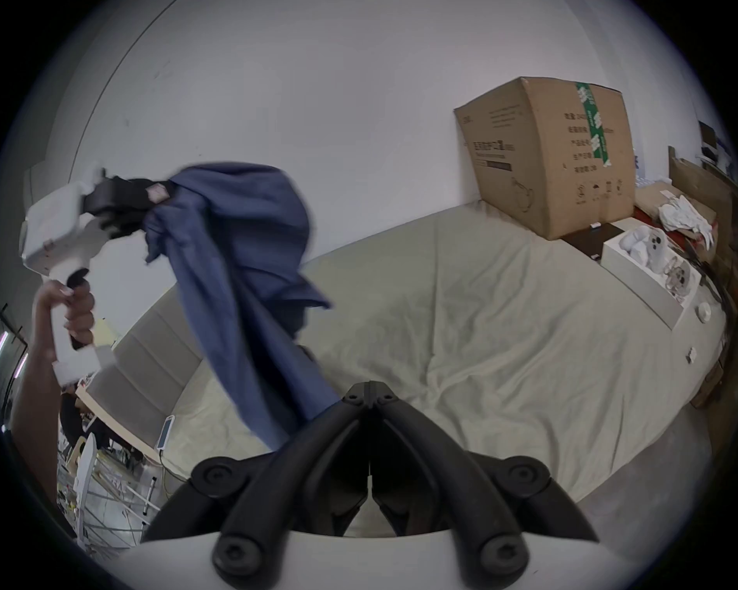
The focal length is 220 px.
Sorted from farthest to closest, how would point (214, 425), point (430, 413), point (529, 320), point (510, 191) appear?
point (510, 191) → point (214, 425) → point (529, 320) → point (430, 413)

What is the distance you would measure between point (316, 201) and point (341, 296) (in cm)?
63.1

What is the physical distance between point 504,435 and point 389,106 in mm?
1244

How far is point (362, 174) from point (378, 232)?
320mm

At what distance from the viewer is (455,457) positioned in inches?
2.02

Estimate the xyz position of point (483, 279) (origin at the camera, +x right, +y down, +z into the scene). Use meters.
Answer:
(0.300, -0.041, 0.527)

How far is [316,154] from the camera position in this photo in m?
0.944

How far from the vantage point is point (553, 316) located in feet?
1.131

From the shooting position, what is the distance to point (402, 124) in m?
0.849

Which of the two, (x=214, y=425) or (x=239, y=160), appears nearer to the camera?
(x=214, y=425)

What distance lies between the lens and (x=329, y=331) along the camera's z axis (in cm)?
61.2

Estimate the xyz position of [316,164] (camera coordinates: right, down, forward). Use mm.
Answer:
(-266, -663, 975)

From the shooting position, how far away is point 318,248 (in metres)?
1.237

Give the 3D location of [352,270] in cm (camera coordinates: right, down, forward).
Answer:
(-6.6, -9.9, 88.6)

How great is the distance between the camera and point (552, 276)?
420mm

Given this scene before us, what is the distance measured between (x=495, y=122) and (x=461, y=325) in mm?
715

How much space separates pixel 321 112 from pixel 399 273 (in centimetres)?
88.5

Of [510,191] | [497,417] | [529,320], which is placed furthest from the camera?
[510,191]

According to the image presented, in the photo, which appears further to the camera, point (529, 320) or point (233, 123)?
point (233, 123)

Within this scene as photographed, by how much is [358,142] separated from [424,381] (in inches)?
41.75

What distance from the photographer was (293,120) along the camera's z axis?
32.86 inches

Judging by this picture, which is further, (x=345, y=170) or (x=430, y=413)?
(x=345, y=170)

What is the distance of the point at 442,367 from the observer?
382mm
